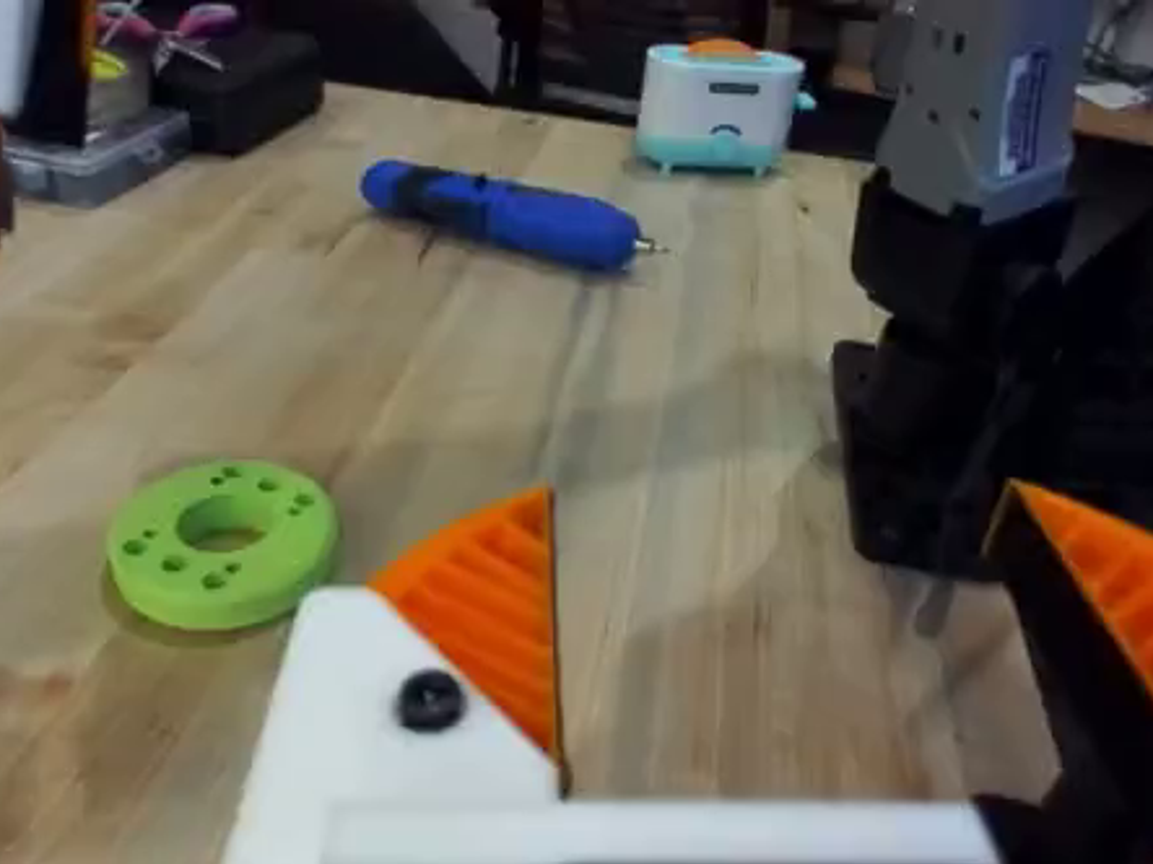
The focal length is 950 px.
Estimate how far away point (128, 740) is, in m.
0.320
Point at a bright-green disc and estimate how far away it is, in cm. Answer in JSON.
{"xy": [227, 530], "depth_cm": 40.4}
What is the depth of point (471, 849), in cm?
10.3
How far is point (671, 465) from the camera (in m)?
0.477
